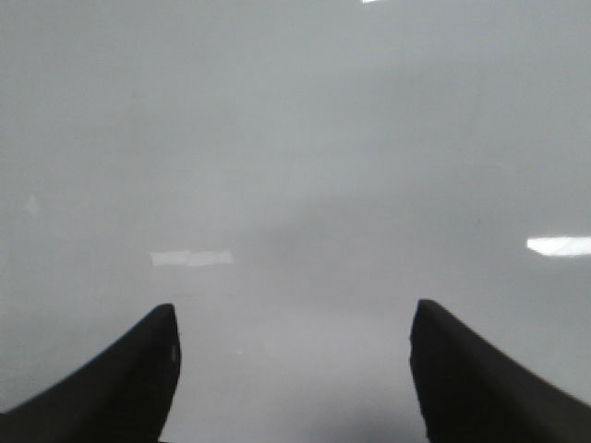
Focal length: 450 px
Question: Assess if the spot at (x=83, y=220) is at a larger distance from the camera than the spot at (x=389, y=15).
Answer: yes

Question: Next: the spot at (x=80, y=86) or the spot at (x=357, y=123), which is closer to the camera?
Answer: the spot at (x=357, y=123)

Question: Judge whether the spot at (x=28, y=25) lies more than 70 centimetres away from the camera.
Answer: no

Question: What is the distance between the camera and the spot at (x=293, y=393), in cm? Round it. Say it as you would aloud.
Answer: twenty-five centimetres

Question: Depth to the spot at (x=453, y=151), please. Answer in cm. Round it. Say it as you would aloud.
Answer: twenty-three centimetres

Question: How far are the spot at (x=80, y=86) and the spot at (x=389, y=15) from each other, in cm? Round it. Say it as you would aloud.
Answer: nineteen centimetres

